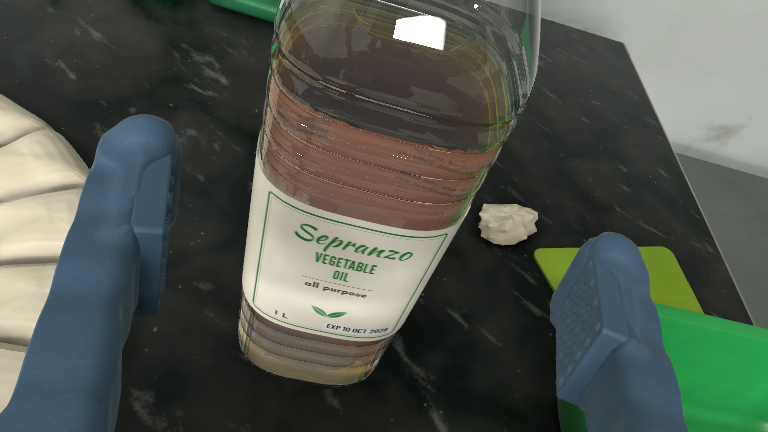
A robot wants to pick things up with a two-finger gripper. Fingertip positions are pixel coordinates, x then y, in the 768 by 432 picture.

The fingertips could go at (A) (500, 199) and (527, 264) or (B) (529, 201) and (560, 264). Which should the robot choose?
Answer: A

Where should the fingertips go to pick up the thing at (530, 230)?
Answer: [[491, 197], [528, 264]]

